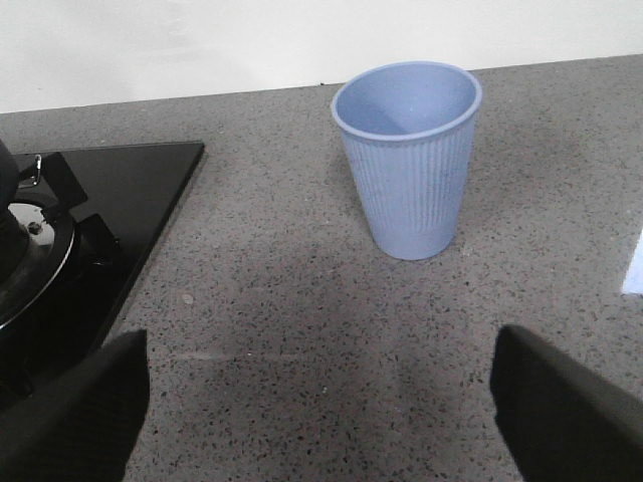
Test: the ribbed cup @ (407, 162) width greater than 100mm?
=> No.
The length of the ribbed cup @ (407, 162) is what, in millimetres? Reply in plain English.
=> 117mm end to end.
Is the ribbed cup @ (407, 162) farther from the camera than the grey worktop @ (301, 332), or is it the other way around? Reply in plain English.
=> The grey worktop is further.
